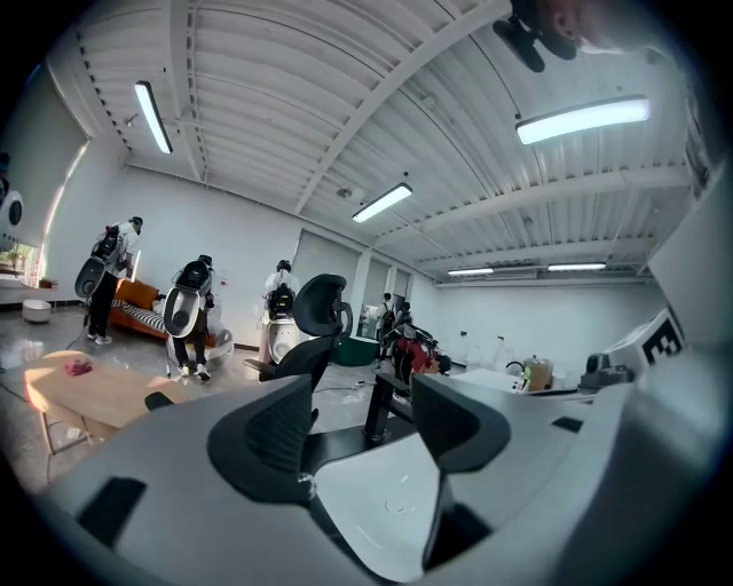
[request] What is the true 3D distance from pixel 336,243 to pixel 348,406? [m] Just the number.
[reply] 3.19
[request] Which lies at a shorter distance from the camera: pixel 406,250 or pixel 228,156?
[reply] pixel 228,156
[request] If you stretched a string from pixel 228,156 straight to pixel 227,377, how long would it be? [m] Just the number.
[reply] 3.11
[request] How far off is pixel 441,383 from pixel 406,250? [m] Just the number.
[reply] 4.29
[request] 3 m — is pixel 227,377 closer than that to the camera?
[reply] yep
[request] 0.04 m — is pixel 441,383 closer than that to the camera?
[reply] nope
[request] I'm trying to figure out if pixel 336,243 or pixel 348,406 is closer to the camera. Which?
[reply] pixel 348,406
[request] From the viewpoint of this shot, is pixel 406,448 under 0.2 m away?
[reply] nope
